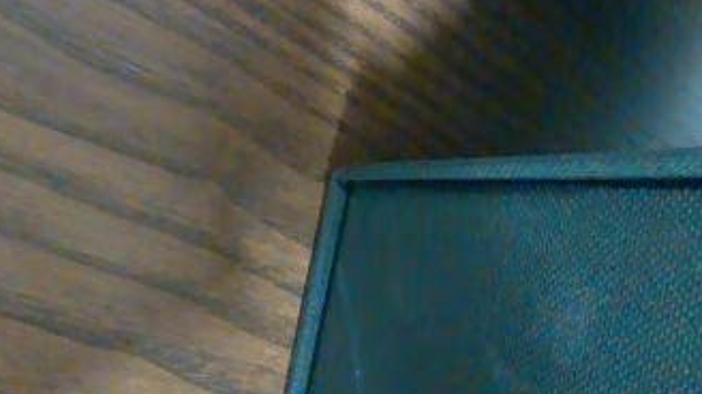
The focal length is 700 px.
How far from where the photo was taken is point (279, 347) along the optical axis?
133mm

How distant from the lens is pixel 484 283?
0.103 meters

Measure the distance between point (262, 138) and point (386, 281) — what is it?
3.5 cm

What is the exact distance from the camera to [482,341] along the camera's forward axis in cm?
10.1

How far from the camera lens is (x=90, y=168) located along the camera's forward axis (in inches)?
4.30

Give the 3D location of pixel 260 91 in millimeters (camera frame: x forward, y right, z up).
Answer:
(129, -17, 19)

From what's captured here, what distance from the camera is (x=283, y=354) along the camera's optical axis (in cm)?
13.4

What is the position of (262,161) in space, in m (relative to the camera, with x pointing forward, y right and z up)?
(0.130, -0.017, 0.007)

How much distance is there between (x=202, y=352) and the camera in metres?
0.122

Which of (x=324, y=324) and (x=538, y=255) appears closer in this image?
(x=538, y=255)

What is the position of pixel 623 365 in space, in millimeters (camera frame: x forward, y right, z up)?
(84, 32, -20)

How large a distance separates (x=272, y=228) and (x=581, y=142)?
9.8cm

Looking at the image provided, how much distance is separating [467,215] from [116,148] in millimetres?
57

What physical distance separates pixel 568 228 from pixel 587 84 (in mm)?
109

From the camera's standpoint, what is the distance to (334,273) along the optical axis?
135 millimetres

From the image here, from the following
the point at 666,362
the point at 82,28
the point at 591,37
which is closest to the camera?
the point at 666,362

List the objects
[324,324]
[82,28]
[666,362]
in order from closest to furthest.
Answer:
[666,362]
[82,28]
[324,324]

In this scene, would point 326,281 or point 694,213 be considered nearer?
point 694,213

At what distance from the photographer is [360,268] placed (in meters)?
0.128

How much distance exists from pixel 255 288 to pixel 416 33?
0.065m

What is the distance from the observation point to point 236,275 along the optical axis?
0.416 ft

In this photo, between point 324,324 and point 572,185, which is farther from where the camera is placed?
point 324,324
